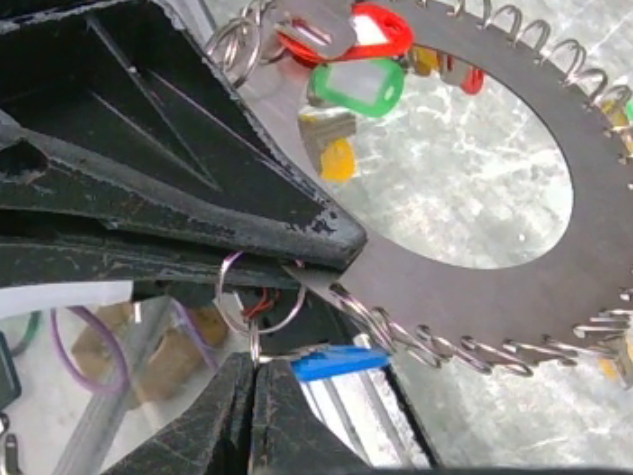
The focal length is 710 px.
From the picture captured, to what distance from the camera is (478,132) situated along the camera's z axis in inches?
17.94

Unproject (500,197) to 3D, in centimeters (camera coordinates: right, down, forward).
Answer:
(11.3, -2.4, 44.4)

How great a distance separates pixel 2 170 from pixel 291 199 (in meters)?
0.065

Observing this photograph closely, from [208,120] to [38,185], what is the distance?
0.052 metres

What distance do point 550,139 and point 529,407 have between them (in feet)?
0.522

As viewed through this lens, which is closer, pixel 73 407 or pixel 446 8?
pixel 446 8

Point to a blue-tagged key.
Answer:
(338,362)

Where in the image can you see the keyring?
(597,242)

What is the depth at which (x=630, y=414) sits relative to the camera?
1.284 ft

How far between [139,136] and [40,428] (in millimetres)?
642

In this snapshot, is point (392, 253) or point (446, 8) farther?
point (446, 8)

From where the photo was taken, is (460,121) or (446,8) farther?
(460,121)

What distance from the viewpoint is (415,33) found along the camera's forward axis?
0.755 feet

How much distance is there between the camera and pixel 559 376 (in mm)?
414

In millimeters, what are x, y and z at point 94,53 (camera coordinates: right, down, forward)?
(-49, -40, 157)

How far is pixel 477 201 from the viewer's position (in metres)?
0.453

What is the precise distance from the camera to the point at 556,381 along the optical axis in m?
0.415

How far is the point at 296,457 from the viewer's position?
3.47 inches

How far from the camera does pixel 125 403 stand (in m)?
0.631
